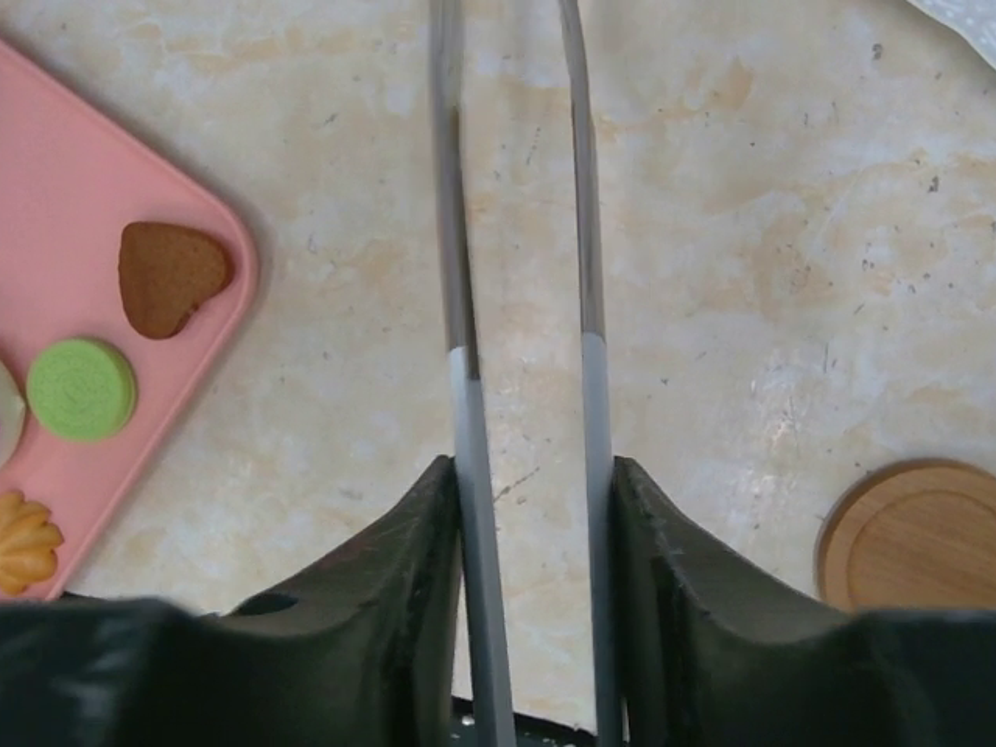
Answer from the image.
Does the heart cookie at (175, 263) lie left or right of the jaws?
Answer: left
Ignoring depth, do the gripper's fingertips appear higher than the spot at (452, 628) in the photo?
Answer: yes
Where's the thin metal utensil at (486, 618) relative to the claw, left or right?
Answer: left
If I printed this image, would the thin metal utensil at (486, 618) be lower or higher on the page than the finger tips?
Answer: lower
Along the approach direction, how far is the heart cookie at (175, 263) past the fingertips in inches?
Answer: about 5.2 inches
